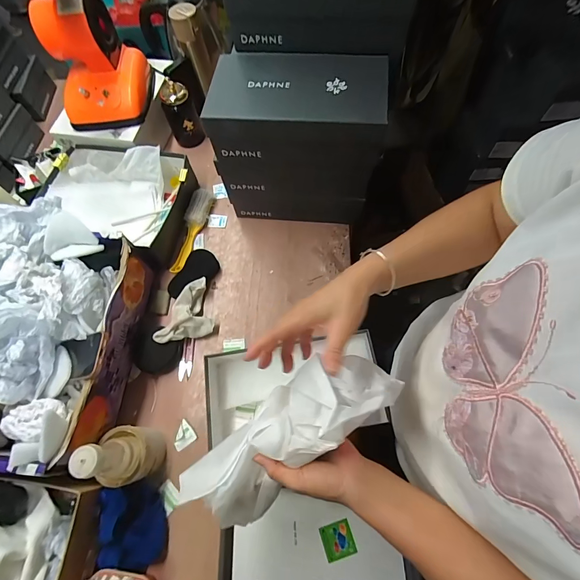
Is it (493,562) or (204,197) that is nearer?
(493,562)

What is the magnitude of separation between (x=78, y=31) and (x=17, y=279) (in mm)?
523

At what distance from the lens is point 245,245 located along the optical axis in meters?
0.770

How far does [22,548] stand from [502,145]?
3.998ft

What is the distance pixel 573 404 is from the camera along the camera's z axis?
0.683 ft

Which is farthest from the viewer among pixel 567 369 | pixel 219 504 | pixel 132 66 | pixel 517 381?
pixel 132 66

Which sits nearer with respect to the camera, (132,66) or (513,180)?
(513,180)

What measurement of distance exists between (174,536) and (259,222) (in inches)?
25.24

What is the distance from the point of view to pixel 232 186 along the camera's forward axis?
2.253 feet

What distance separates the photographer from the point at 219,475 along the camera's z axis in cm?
39.3

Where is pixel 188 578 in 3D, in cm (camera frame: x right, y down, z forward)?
(-16.8, 47.7, 54.3)

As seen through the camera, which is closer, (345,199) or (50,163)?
(345,199)

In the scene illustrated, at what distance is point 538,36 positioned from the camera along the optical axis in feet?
2.332

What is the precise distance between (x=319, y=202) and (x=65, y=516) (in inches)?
27.57

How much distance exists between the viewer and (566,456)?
0.204m

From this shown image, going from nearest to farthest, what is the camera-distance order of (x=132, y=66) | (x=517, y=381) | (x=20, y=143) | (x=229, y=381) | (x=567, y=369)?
(x=567, y=369), (x=517, y=381), (x=229, y=381), (x=132, y=66), (x=20, y=143)

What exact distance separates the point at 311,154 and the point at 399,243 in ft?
0.918

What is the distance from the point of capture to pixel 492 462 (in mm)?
247

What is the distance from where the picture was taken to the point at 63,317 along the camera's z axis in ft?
1.817

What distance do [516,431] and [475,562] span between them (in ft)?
0.535

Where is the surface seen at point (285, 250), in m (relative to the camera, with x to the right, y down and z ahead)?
(-0.010, -0.092, 0.763)

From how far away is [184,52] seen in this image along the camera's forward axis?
812 mm

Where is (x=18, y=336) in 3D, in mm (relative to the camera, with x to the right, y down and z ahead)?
(-429, 73, 519)
